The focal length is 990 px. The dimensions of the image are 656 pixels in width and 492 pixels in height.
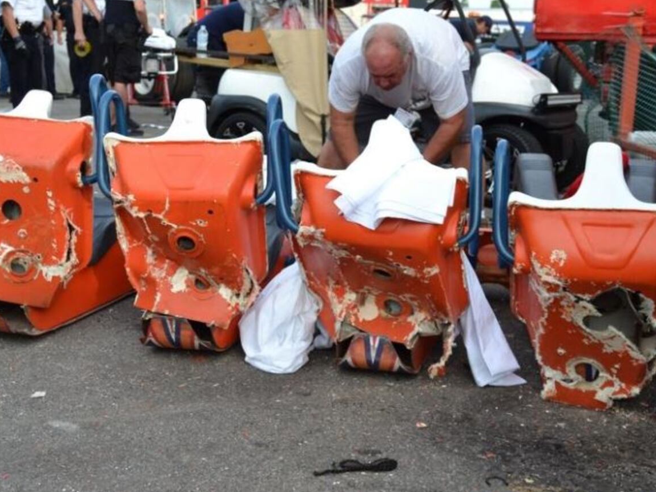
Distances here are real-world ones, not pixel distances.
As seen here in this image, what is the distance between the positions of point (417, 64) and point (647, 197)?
123 cm

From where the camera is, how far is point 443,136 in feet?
15.3

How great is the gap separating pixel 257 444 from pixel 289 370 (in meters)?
0.67

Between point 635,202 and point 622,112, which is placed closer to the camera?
point 635,202

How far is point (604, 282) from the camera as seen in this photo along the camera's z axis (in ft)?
10.9

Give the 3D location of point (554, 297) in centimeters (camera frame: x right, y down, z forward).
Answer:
(78, 18, 342)

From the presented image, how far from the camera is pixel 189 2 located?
17.6m

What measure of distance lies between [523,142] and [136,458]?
440 centimetres

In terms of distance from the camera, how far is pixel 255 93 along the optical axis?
24.9 feet

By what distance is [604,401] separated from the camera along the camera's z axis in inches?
142

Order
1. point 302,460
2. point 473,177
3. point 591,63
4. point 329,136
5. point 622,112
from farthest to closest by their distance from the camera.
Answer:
point 591,63 → point 622,112 → point 329,136 → point 473,177 → point 302,460

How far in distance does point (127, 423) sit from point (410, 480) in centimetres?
106

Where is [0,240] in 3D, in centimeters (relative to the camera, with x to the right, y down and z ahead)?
(-139, -2, 419)

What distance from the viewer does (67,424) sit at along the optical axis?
11.5ft

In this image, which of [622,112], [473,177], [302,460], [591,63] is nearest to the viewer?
[302,460]

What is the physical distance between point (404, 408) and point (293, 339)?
2.14ft

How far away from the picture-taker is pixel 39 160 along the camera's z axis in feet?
13.4

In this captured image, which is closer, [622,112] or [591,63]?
[622,112]

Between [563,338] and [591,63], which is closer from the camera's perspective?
[563,338]

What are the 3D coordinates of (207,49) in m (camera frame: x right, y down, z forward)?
(-1.04, -1.69, 8.51)

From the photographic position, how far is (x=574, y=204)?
3.43m

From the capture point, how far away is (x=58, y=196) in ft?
13.5

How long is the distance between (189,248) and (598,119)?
17.6ft
